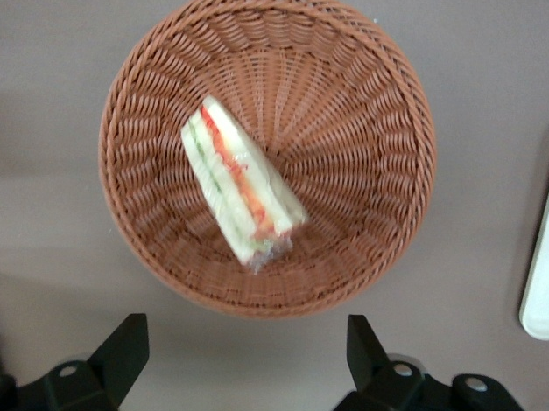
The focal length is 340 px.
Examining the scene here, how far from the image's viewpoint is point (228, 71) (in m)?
0.311

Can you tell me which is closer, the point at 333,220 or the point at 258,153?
the point at 258,153

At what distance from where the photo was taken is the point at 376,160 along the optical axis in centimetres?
33.3

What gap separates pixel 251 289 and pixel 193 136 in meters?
0.165

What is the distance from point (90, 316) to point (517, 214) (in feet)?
1.653

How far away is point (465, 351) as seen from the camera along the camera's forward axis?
1.367 ft

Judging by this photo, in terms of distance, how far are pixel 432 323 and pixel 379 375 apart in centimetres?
35.4

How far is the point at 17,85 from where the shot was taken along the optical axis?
1.081 ft

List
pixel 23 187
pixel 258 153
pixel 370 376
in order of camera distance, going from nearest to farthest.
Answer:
1. pixel 370 376
2. pixel 258 153
3. pixel 23 187

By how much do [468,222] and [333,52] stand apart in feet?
0.753

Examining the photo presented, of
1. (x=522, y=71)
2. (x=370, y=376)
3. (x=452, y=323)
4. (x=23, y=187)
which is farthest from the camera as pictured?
(x=452, y=323)

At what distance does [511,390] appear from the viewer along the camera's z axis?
0.434m

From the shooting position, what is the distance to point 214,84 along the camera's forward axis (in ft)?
1.034

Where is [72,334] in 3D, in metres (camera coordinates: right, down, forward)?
(-0.253, 0.162, 0.420)

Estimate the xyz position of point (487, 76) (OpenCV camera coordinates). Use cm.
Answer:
(20.0, -12.1, 31.9)

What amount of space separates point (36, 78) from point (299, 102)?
0.253 m

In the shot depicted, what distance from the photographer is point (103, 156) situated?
0.296 meters

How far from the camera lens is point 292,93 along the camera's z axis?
315 millimetres

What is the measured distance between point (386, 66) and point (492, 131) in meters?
0.150

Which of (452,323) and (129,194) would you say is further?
(452,323)

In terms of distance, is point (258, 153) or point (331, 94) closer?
point (258, 153)

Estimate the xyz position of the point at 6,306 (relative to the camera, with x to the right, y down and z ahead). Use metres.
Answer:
(-0.325, 0.123, 0.409)

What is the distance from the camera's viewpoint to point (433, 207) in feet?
1.178
